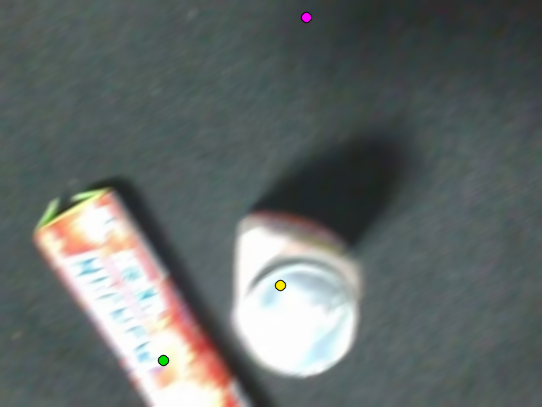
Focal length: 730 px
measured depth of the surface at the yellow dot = 19.5 cm
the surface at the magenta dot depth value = 26.7 cm
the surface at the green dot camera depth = 26.3 cm
